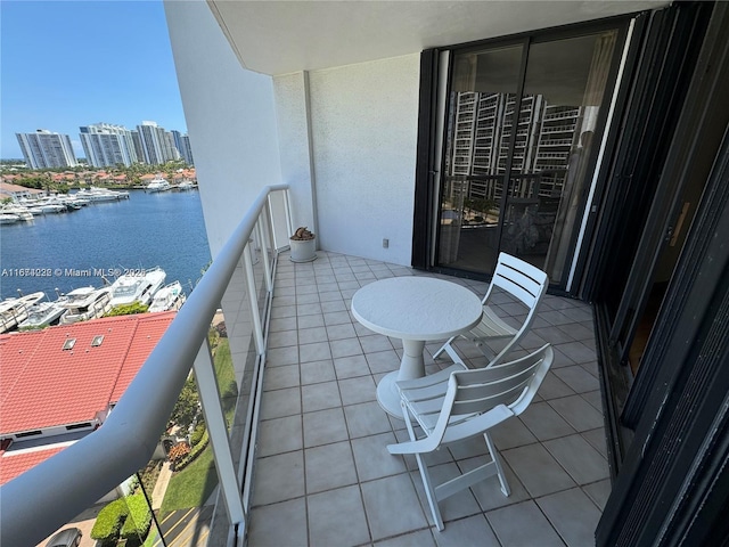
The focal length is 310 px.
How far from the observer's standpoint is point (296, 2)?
7.63ft

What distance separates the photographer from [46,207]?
12852 millimetres

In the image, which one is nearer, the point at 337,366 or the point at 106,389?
the point at 337,366

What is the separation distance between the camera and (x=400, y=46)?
127 inches

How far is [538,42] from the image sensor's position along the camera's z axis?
9.36ft

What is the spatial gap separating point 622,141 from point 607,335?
1633 millimetres

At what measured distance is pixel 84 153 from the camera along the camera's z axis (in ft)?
36.3

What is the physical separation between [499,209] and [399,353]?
2101 millimetres

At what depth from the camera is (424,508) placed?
1.40 metres

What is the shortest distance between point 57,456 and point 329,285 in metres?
3.25

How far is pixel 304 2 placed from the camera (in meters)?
2.33

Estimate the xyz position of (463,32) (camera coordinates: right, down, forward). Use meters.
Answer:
(0.90, -2.21, 2.85)

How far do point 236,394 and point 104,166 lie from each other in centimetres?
1381

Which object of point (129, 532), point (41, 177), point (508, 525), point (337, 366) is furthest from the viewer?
point (41, 177)

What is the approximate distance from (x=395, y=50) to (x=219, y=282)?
3400mm

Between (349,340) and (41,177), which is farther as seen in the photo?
(41,177)

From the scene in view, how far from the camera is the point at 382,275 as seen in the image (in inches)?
156

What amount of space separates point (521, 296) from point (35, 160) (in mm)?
15063

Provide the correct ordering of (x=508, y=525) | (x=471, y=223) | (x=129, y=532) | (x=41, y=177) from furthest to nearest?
(x=41, y=177) > (x=471, y=223) > (x=508, y=525) > (x=129, y=532)

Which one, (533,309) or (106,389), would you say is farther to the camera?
(106,389)

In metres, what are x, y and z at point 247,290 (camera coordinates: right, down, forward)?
(-0.79, 0.11, 2.12)

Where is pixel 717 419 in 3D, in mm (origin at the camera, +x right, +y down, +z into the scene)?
(757, 314, 668)

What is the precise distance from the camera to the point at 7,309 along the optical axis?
879 centimetres
